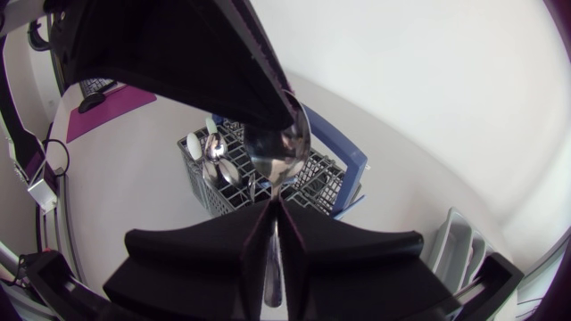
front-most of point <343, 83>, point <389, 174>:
point <389, 174>
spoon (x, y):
<278, 152>
